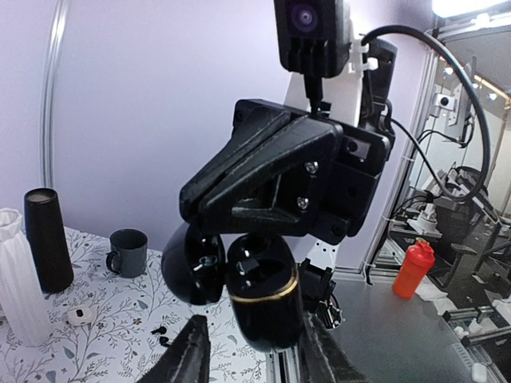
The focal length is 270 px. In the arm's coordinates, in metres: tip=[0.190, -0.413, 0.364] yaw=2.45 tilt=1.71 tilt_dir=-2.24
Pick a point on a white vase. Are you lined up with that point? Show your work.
White vase: pixel (29, 311)
Where the gripper would land if lowered vertically: (254, 325)
Offset right in the picture ~ -0.307 m
Offset up in the picture ~ 0.152 m
Picture right, in the arm's axes = (cos(yaw), sin(yaw)) = (cos(2.45), sin(2.45)) = (-0.770, 0.638)
Picture up, in the arm's axes = (-sin(yaw), cos(yaw)) = (-0.638, -0.770)
Move = offset right * picture right + offset up * picture up = -0.307 * (-0.770, 0.638) + 0.152 * (-0.638, -0.770) = (0.139, -0.313) m
Target = tip + move = (0.190, -0.413) + (0.139, -0.313) = (0.329, -0.726) m
Length of the move = sqrt(0.139**2 + (-0.313)**2) = 0.342 m
Lined up (within 0.02 m)? 0.342 >= 0.02, so no
